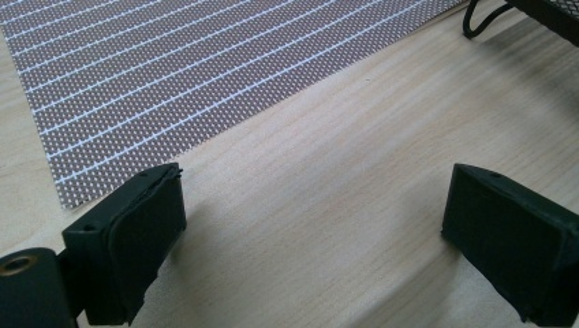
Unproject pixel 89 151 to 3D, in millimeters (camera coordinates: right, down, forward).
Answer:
(-75, -5, 110)

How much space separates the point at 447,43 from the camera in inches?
5.40

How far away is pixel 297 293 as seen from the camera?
0.291ft

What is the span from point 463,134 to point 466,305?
62 mm

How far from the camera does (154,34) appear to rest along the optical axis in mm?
139

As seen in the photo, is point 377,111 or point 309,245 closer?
point 309,245

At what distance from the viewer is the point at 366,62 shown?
131 mm

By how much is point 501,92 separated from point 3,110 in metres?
0.206

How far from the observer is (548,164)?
10.8cm

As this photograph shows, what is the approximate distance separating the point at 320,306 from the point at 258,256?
0.078 ft

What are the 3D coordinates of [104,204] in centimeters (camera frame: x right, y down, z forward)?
(-4.1, 0.9, 6.6)

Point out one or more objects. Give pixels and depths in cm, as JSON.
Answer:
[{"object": "caddy", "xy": [555, 14], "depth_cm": 10.2}, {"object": "placemat", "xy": [205, 75], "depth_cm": 12.7}]

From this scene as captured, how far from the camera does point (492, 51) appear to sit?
135 mm

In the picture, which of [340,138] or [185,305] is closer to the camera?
[185,305]

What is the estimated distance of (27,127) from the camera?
0.116 m

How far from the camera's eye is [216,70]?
0.422 ft

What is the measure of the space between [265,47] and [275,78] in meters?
0.019

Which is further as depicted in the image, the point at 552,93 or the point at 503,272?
the point at 552,93
